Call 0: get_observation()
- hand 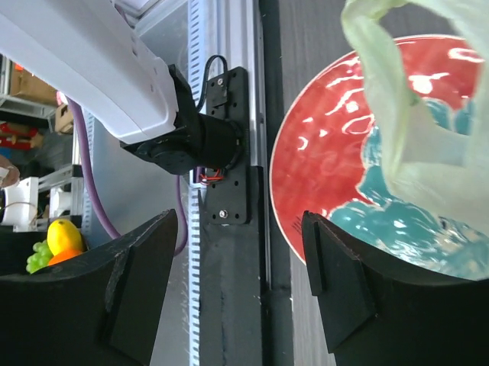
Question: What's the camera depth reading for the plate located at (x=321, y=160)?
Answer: Estimated at 0.290 metres.

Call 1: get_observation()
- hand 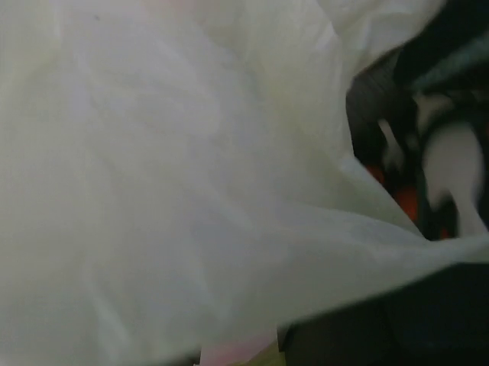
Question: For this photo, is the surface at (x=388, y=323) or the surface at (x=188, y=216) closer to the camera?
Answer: Pretty sure it's the surface at (x=388, y=323).

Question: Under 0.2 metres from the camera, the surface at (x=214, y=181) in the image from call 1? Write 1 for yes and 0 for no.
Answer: 1

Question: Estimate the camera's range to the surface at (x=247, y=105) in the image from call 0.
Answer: It's 0.372 metres away.

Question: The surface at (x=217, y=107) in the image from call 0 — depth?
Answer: It's roughly 0.399 metres from the lens.

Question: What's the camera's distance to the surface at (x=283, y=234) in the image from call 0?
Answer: Estimated at 0.294 metres.

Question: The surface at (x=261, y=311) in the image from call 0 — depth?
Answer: Roughly 0.343 metres.

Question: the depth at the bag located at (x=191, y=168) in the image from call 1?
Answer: 0.158 metres, roughly.

